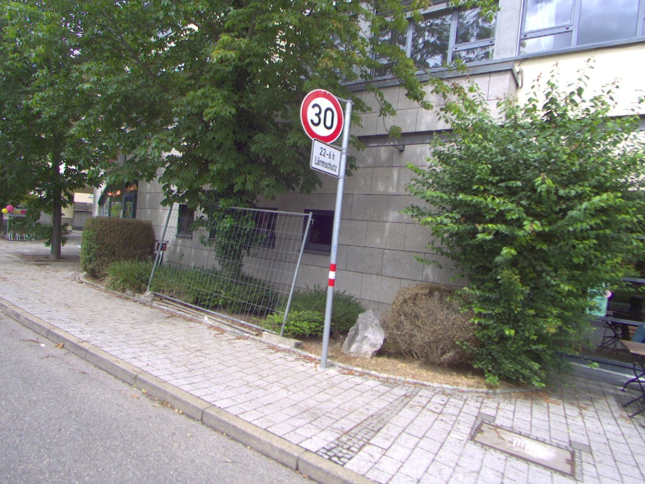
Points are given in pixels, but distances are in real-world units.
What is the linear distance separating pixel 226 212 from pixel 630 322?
691 centimetres

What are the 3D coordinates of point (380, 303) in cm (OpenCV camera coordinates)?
(112, 116, 771)

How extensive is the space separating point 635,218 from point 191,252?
9.71m

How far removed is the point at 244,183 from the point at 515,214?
433cm

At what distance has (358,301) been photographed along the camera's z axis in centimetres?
791

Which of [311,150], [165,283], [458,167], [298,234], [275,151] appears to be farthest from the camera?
[298,234]

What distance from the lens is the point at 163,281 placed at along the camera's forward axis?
7.56m

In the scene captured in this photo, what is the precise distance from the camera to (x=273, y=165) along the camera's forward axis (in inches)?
292

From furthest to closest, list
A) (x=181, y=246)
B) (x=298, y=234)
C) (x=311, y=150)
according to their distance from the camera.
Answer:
(x=181, y=246) > (x=298, y=234) > (x=311, y=150)

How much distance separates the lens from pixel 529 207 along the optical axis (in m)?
4.60

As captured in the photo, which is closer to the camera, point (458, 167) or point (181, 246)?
point (458, 167)

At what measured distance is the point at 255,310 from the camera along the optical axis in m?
7.76

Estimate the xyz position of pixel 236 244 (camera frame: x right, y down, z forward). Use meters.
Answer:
(-1.61, 0.04, 7.28)

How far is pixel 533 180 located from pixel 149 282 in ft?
22.8

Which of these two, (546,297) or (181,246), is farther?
(181,246)

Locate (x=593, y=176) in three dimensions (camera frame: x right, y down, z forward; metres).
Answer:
(2.95, -0.68, 4.49)

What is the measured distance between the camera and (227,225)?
683 cm

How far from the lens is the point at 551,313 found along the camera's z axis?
4763mm

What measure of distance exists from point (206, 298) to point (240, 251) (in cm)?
103

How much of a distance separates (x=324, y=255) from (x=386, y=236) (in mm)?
1449

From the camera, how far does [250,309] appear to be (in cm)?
762

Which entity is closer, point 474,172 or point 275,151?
point 474,172

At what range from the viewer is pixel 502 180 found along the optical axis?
184 inches
